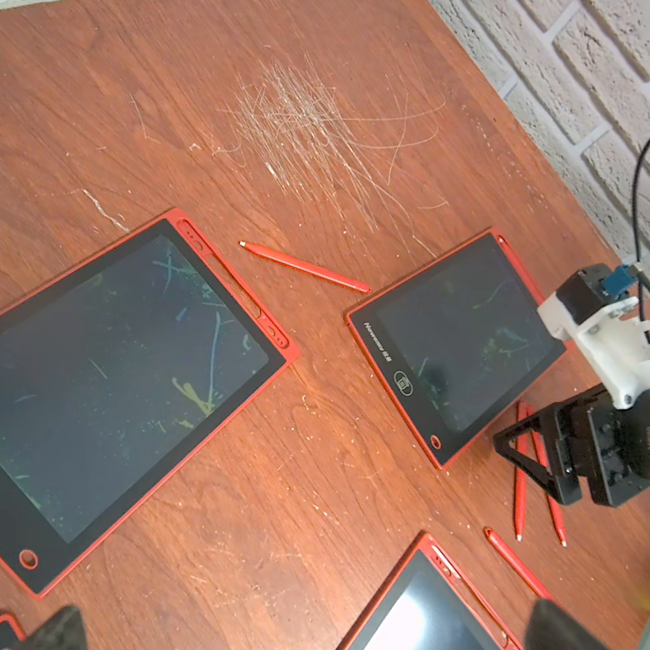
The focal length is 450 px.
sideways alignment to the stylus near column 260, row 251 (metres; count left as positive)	0.041
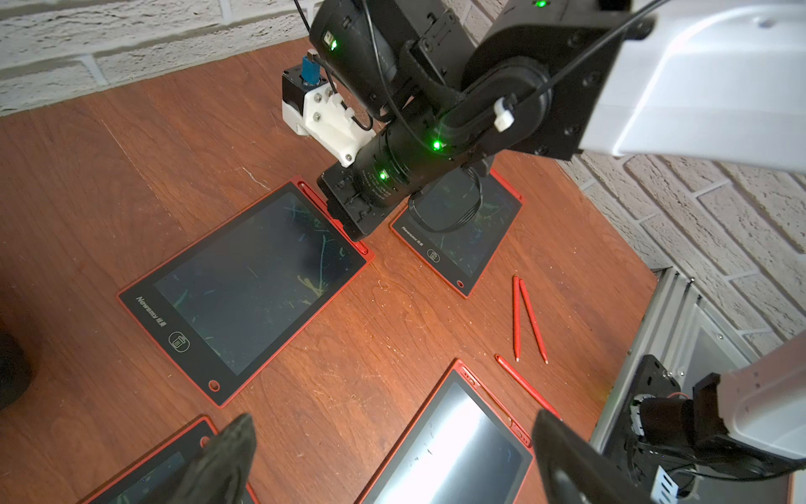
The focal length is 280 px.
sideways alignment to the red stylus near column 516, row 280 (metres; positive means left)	-0.176
